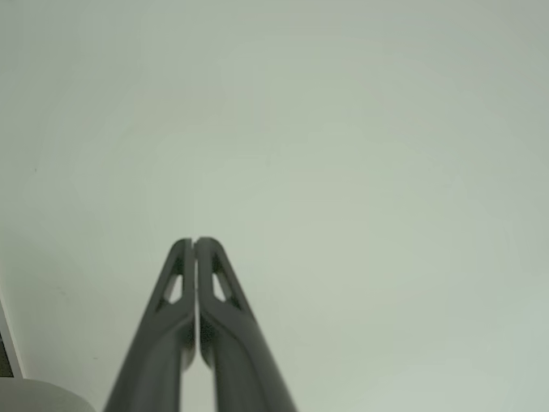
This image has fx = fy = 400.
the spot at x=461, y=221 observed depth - 808 mm
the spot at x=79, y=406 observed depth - 613 mm
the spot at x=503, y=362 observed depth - 998 mm
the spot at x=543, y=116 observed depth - 734 mm
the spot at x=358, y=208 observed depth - 768 mm
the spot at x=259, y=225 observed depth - 753 mm
